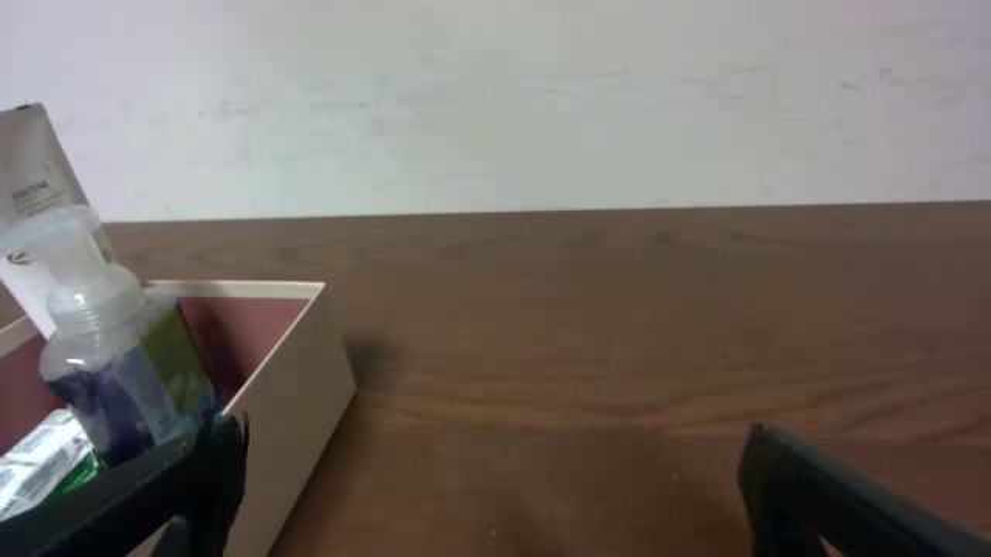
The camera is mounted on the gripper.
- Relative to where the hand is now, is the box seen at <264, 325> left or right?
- Left
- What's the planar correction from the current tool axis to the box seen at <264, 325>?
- Left: 15.5 cm, down: 9.9 cm
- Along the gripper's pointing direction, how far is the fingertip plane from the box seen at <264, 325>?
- Roughly 22.1 cm
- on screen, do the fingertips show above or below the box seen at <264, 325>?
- Below
